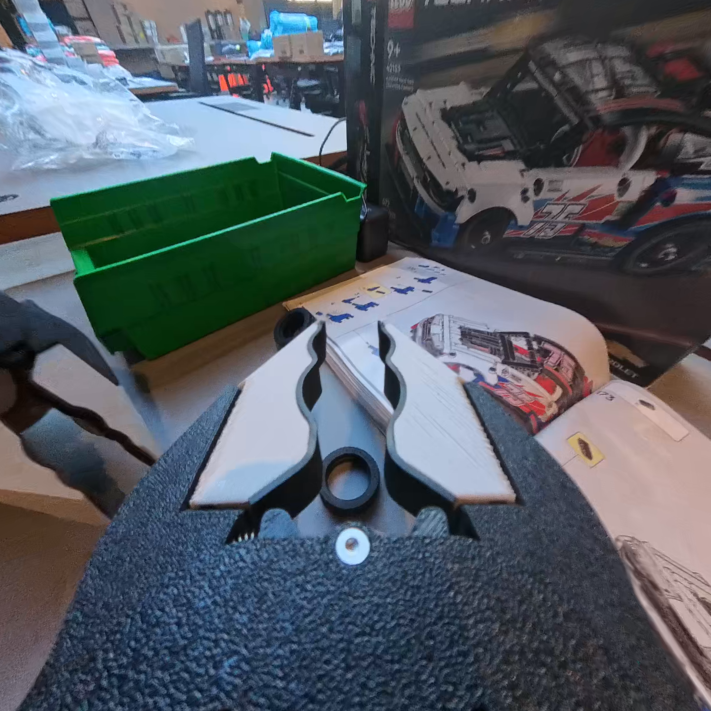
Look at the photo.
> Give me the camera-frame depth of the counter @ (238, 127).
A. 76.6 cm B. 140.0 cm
A. 76.6 cm
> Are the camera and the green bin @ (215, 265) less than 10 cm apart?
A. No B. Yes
A. No
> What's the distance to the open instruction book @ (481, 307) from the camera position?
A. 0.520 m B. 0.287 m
B. 0.287 m
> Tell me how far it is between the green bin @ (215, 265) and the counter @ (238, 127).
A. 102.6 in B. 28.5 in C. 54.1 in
B. 28.5 in
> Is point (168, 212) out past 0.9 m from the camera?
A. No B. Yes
A. No
